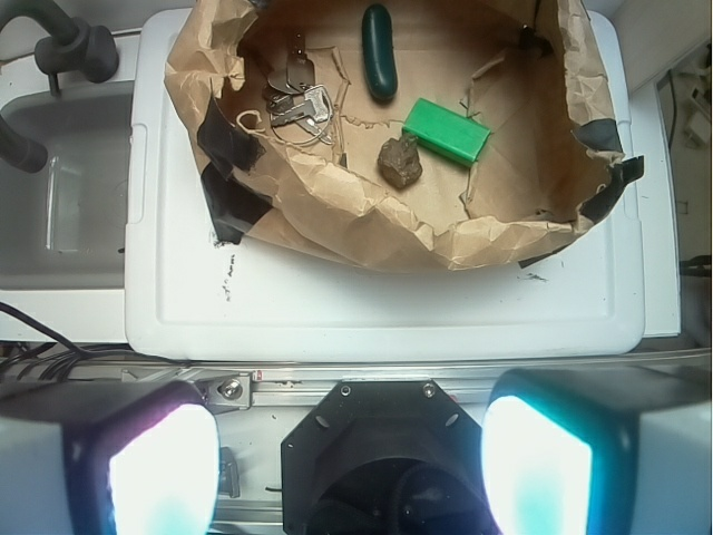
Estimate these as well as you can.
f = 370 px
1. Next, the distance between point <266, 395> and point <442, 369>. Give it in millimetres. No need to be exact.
138 mm
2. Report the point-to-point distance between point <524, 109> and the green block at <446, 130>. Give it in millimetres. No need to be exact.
70 mm
